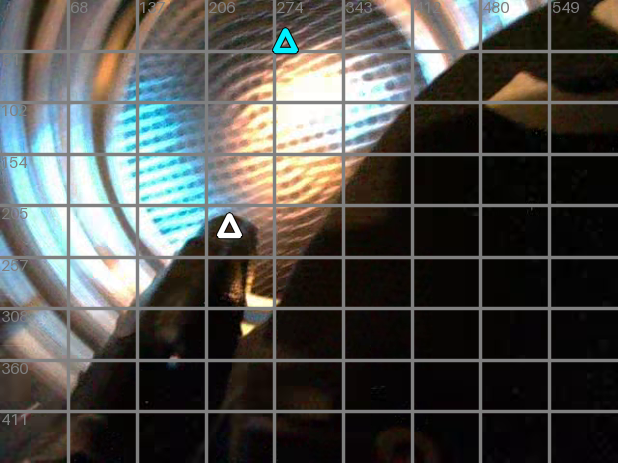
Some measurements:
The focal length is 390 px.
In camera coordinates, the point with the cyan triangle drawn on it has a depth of 14 in.
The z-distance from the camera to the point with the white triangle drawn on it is 4 in.
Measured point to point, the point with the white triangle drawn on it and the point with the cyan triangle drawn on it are 12 in apart.
